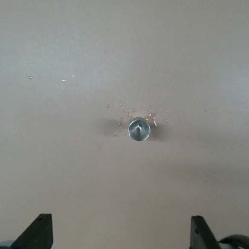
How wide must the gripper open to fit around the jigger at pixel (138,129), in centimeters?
roughly 5.8cm

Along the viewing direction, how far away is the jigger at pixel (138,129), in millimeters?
roughly 624mm

